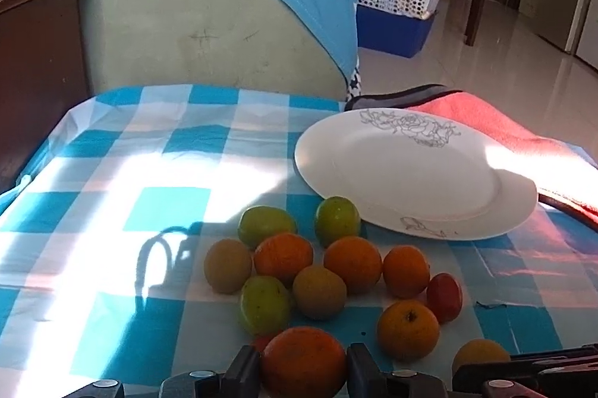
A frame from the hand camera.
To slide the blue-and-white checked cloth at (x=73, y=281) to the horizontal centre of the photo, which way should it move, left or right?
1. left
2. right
2
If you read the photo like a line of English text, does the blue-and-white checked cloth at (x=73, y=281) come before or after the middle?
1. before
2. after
1
